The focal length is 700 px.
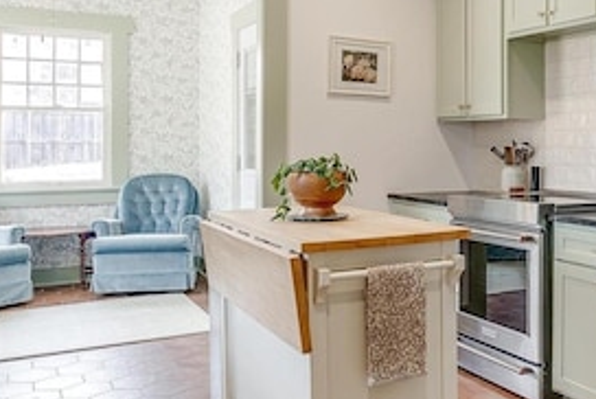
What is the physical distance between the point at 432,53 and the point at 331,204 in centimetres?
260

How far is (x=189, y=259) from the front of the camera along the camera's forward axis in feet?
21.0

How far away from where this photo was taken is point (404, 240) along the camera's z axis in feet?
7.08

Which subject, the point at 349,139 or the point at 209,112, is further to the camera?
the point at 209,112

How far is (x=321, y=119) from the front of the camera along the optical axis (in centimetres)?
453

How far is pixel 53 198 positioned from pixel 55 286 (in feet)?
2.68

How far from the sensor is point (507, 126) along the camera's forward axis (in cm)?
463

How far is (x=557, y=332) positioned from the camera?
3225mm

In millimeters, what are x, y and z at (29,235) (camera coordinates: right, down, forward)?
(-2173, 275, 6560)

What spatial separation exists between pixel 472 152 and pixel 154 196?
128 inches

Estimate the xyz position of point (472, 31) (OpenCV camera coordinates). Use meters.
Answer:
(1.12, -1.09, 4.36)

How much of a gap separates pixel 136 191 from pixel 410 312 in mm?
5068

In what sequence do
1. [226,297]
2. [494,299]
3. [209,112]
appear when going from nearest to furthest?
[226,297] < [494,299] < [209,112]

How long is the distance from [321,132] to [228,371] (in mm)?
1855

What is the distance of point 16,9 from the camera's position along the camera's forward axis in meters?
6.89

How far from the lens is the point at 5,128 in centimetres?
702

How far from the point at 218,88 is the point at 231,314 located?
13.5 feet

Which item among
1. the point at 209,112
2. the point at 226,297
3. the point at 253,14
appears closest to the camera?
the point at 226,297

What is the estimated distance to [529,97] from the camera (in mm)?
4177

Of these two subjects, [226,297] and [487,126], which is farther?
[487,126]

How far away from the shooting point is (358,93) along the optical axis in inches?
181

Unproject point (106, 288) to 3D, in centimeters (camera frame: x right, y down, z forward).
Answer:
(-150, 70, 629)

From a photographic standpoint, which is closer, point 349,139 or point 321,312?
point 321,312
